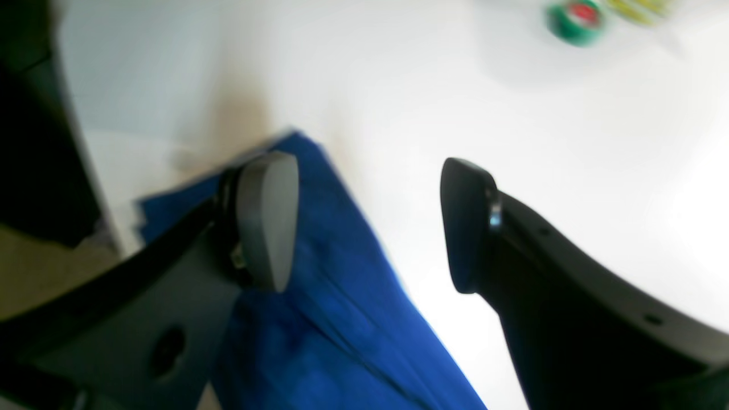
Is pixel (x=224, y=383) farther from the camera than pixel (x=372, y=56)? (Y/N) N
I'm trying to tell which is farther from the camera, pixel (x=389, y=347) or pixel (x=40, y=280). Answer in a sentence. Of pixel (x=389, y=347) and pixel (x=40, y=280), the more remote from the camera is pixel (x=40, y=280).
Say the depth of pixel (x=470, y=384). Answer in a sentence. By my estimate, pixel (x=470, y=384) is 23.5 centimetres from the camera.
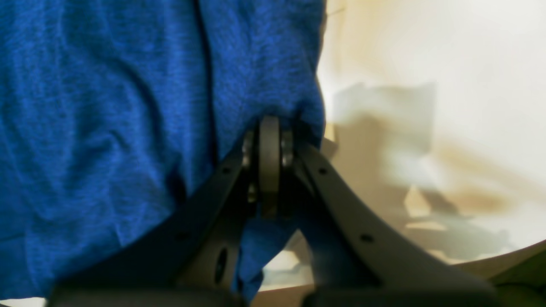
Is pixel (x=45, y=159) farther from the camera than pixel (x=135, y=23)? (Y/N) Y
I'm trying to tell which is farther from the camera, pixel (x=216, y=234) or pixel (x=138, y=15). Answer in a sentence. Of pixel (x=216, y=234) and pixel (x=138, y=15), the more remote from the camera is pixel (x=138, y=15).
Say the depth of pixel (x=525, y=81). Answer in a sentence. By my estimate, pixel (x=525, y=81) is 9.5 centimetres from the camera.
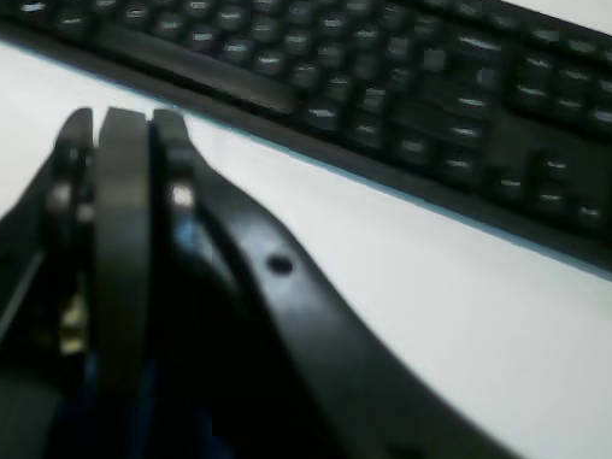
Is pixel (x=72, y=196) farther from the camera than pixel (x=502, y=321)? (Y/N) N
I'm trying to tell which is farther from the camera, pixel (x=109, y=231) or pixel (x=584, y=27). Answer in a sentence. Of pixel (x=109, y=231) and pixel (x=584, y=27), the more remote from the camera is pixel (x=584, y=27).
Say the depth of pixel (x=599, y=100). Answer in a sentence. By my estimate, pixel (x=599, y=100) is 40.9 centimetres from the camera.
